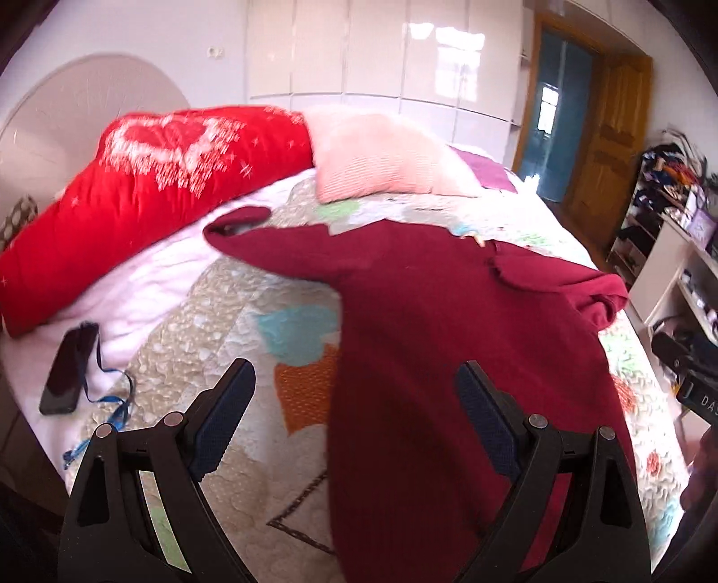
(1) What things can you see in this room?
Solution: There's a bed with a quilt, a dark red garment, a red bundle of bedding, a pink pillow, a phone with a blue strap, white cabinets, a wooden door and a cluttered shelf.
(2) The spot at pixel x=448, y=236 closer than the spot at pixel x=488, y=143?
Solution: Yes.
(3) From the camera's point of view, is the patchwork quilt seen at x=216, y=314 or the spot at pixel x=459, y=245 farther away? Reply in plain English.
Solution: The spot at pixel x=459, y=245, it's more distant.
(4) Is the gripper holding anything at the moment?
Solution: No, it's empty
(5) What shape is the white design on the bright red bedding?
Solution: A heart
